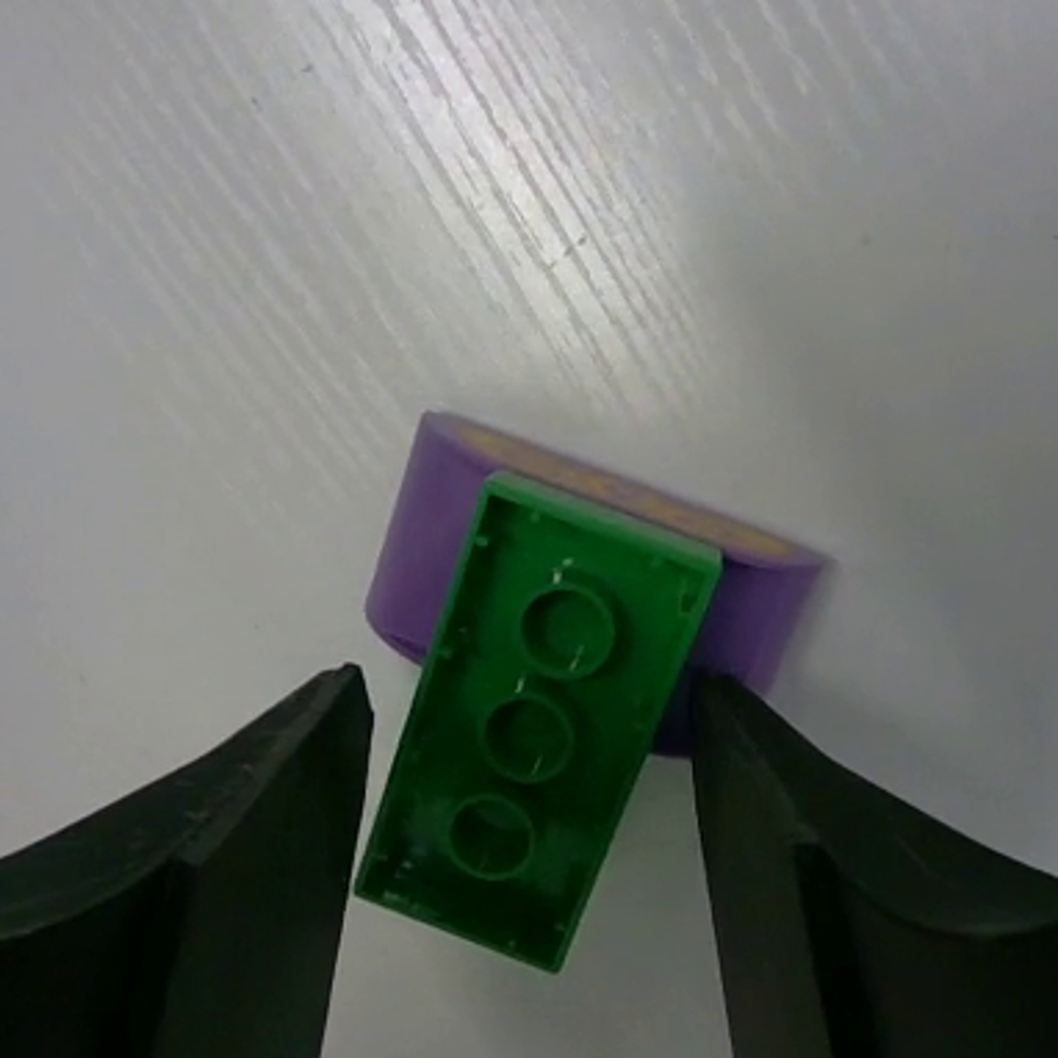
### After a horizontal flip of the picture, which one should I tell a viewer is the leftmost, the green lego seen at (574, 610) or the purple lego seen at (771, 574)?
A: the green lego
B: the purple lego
B

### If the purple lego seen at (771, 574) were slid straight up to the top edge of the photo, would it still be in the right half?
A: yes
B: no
A

